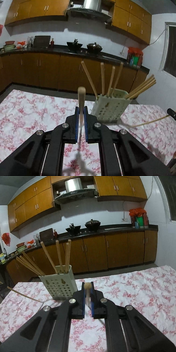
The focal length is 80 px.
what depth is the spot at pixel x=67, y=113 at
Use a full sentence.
The camera depth at the spot at pixel x=67, y=113 is 34.2 centimeters.
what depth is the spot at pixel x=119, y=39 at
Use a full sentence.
The camera depth at the spot at pixel x=119, y=39 is 172.0 centimeters.
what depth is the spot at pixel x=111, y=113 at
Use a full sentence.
The camera depth at the spot at pixel x=111, y=113 is 31.2 centimeters.
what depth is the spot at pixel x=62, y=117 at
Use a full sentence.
The camera depth at the spot at pixel x=62, y=117 is 31.7 centimeters.
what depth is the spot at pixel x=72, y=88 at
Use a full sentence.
The camera depth at the spot at pixel x=72, y=88 is 157.6 centimeters.
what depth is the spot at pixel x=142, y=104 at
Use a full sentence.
The camera depth at the spot at pixel x=142, y=104 is 56.2 centimeters.
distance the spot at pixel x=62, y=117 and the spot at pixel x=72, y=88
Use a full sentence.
The segment joining the spot at pixel x=62, y=117 and the spot at pixel x=72, y=88 has a length of 127.9 centimeters.
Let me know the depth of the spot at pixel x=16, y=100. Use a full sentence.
Relative to the camera, the spot at pixel x=16, y=100 sits at a depth of 30.1 centimeters.
